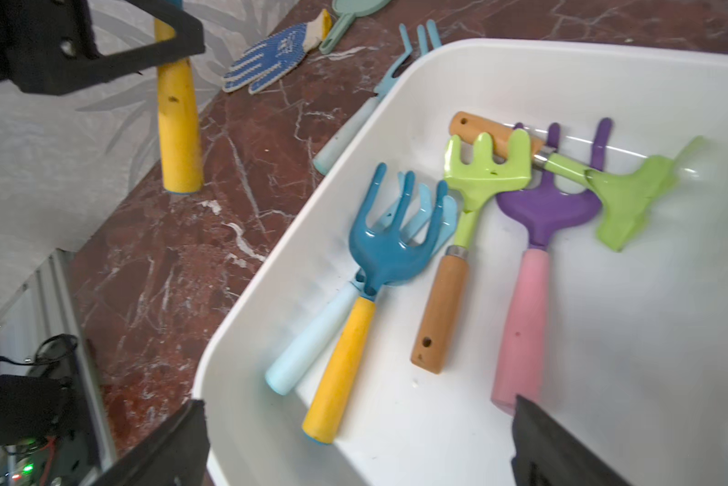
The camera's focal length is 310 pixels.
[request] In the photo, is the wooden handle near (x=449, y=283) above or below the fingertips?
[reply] above
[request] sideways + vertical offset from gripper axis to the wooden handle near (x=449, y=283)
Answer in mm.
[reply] right: 67 / down: 42
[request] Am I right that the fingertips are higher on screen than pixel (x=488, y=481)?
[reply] yes
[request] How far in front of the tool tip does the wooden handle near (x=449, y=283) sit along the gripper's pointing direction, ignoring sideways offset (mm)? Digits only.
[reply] 127
